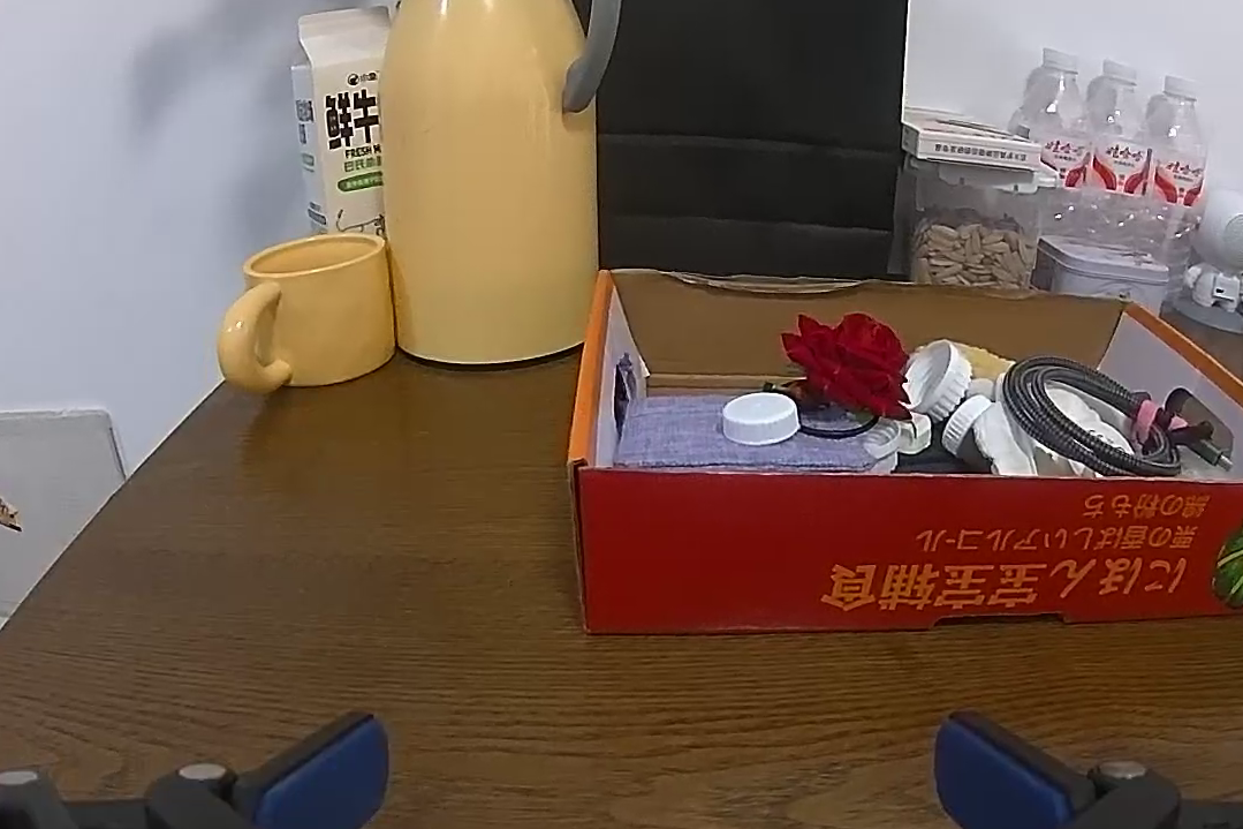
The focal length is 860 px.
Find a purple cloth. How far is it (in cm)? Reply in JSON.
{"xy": [671, 431], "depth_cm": 35.1}
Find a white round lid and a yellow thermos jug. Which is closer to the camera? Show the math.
White round lid: at (755, 416), depth ≈ 34.1 cm
Yellow thermos jug: at (492, 73), depth ≈ 44.8 cm
Depths: 34.1 < 44.8
Answer: white round lid
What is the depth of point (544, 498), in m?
0.407
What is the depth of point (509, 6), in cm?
43.8
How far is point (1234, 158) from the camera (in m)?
0.674
